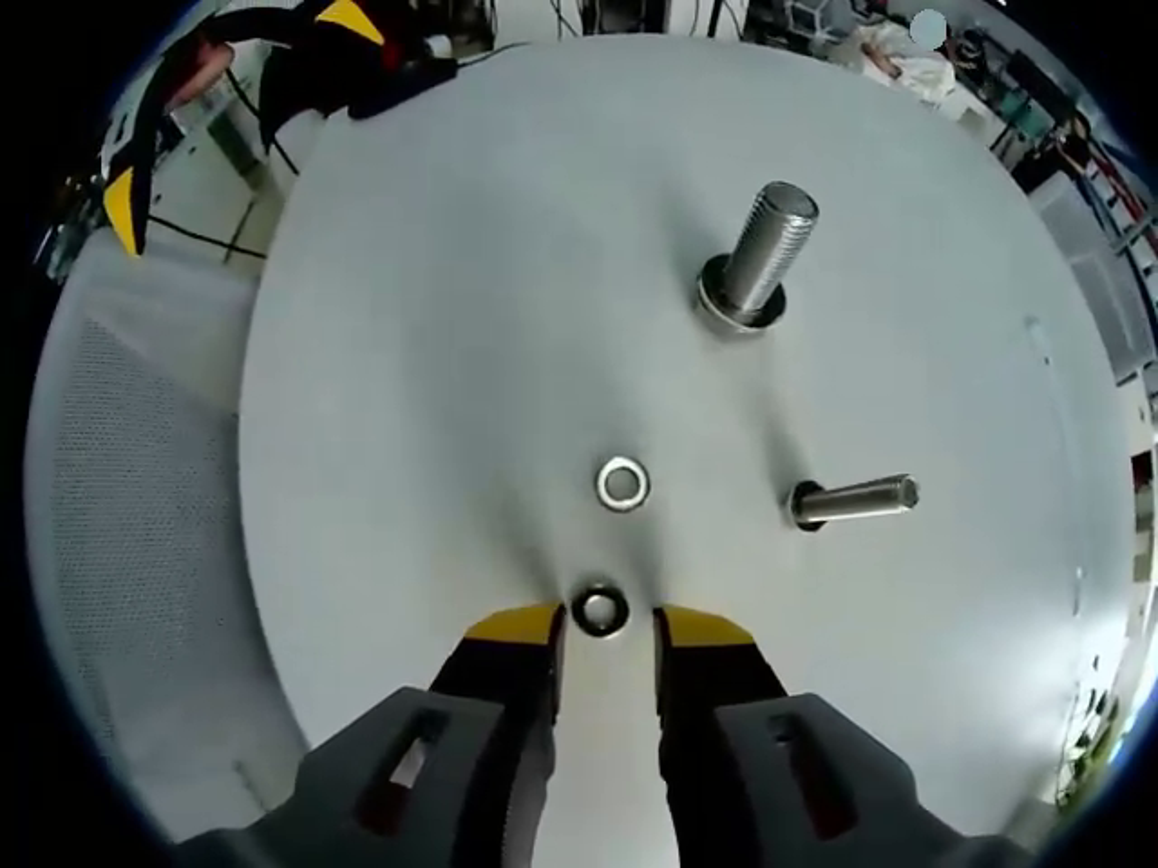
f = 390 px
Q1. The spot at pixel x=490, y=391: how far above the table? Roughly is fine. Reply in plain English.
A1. Its height is 0 cm.

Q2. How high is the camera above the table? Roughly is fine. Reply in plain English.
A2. The camera is at 13 cm.

